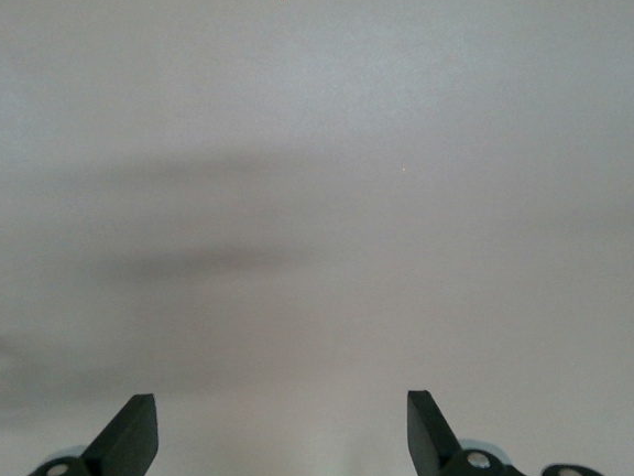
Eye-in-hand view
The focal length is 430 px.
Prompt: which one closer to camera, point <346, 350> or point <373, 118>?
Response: point <373, 118>

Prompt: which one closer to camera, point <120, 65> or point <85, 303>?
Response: point <120, 65>

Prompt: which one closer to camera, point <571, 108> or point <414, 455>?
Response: point <414, 455>

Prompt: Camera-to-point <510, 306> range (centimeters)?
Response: 55.1 cm

